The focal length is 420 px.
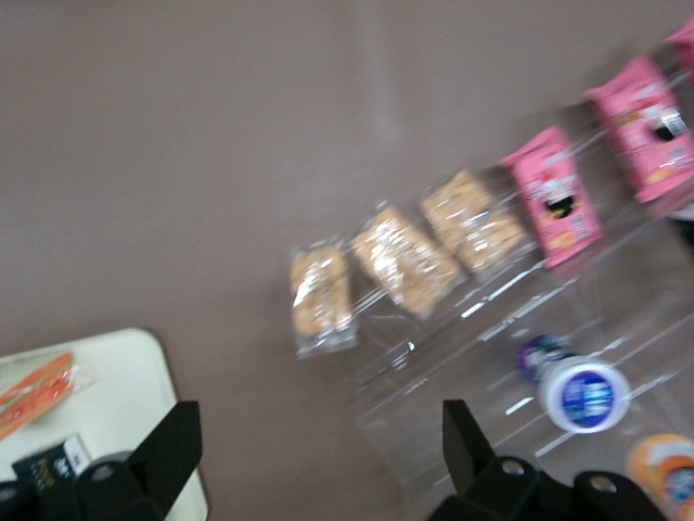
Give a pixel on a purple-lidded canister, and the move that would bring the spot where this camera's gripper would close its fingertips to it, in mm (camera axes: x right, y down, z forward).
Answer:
(587, 395), offset (184, 46, 151)

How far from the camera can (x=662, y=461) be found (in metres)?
0.305

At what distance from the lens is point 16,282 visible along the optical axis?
0.500 metres

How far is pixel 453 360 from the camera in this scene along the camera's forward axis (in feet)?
1.581

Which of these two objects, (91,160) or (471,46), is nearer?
(471,46)

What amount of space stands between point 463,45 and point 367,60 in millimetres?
105

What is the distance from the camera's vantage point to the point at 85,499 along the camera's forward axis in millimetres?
88

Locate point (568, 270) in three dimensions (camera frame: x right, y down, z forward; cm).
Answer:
(24.0, 1.1, 46.1)

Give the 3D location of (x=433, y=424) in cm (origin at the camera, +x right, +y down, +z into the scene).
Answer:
(9.6, 19.3, 49.1)

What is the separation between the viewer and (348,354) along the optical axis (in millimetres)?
488

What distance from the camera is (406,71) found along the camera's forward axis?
45.3cm

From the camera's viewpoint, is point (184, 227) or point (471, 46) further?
point (184, 227)

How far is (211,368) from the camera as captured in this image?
19.61 inches

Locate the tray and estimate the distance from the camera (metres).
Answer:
(108, 381), 0.503 metres

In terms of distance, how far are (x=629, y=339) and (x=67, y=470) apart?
667 millimetres

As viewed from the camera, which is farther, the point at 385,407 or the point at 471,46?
the point at 385,407

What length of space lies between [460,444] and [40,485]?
0.584 metres

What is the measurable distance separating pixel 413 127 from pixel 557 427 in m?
0.384

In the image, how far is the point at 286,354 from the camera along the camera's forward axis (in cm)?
49.2
